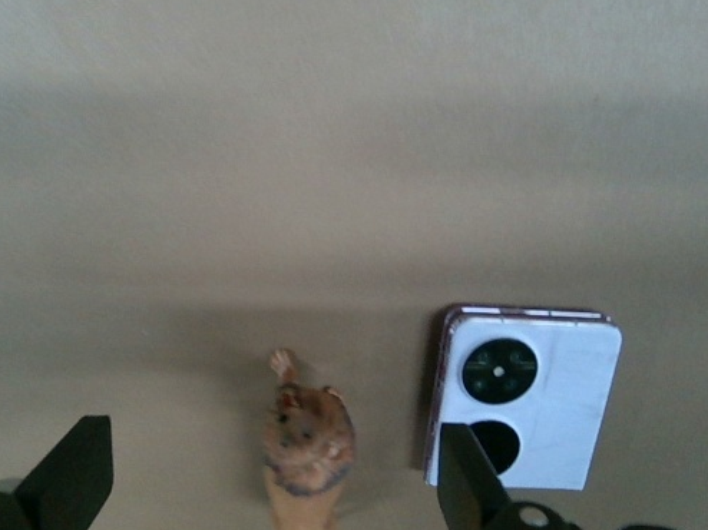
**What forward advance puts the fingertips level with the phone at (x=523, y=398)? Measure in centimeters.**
6.9 cm.

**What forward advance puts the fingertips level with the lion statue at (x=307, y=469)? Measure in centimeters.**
1.3 cm.

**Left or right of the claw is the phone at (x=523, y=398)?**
Right.

